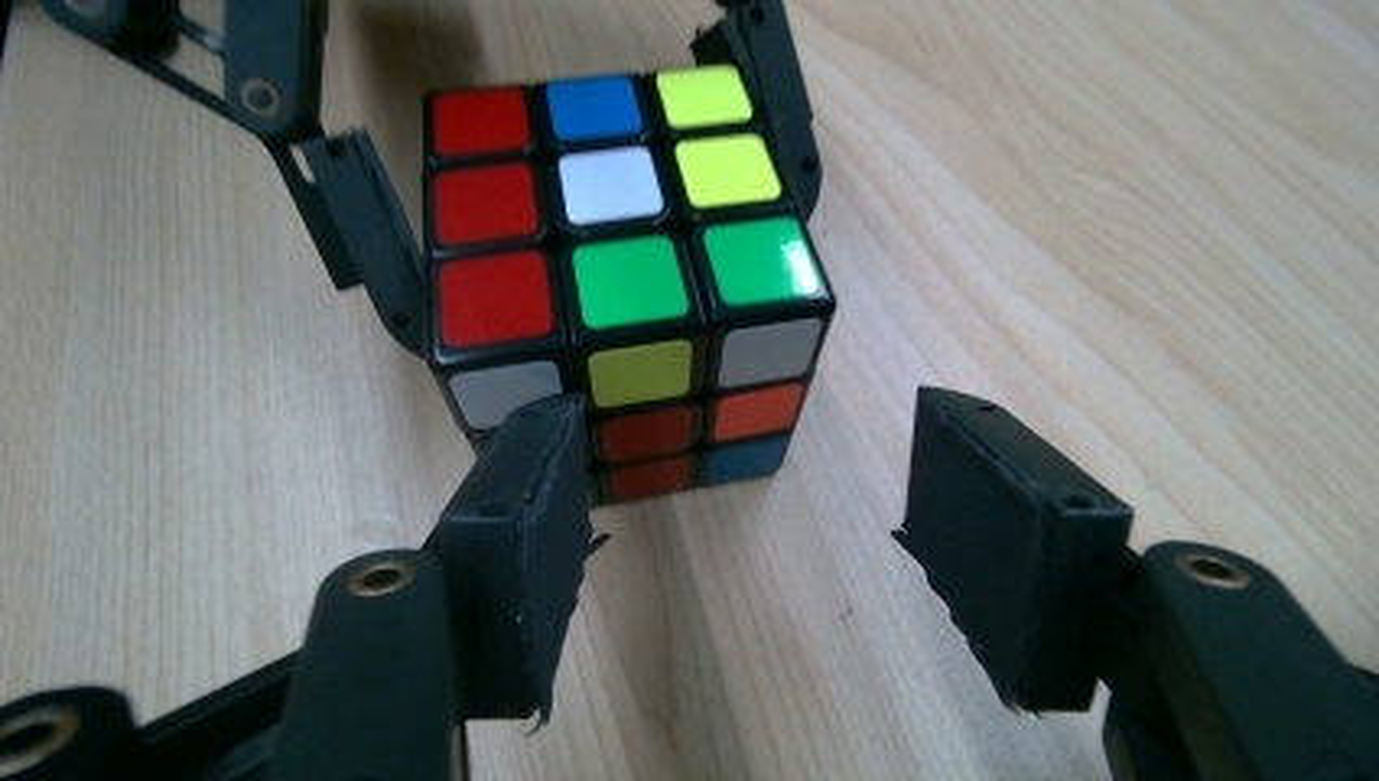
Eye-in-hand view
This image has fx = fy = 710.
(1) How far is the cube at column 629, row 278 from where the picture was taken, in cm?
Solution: The depth is 8.6 centimetres.
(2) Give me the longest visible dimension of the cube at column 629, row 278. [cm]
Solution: About 7.5 centimetres, I think.
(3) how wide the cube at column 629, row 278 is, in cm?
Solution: I'd estimate 4.7 centimetres.
